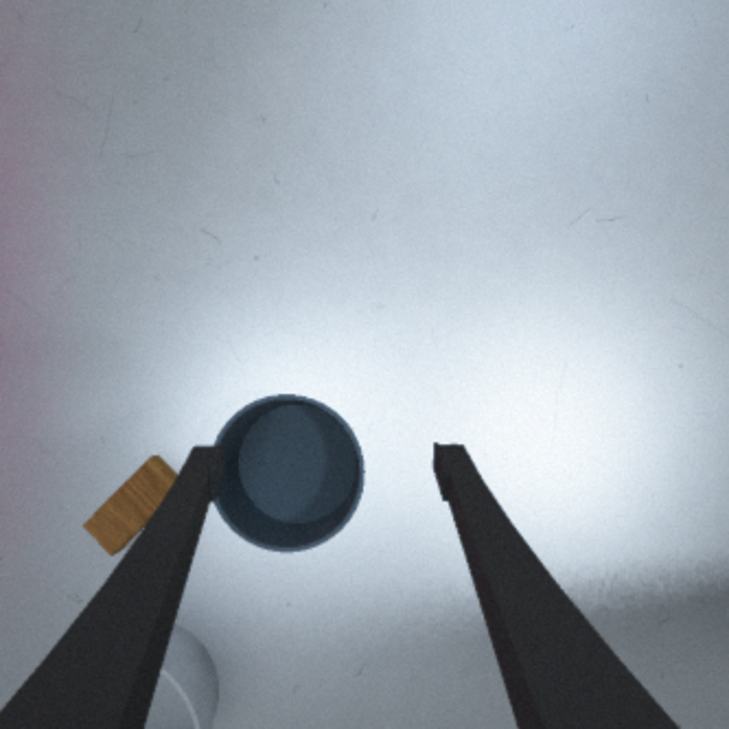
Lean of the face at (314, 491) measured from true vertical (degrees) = 90 deg
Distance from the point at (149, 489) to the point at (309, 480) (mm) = 85 millimeters
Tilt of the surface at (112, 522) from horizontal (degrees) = 0 deg
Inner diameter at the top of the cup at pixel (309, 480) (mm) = 69 millimeters
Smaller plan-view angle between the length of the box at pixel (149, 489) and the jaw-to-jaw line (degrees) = 45 deg
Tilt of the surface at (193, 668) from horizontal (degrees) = 85 deg
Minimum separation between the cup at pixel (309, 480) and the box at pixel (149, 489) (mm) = 27 millimeters
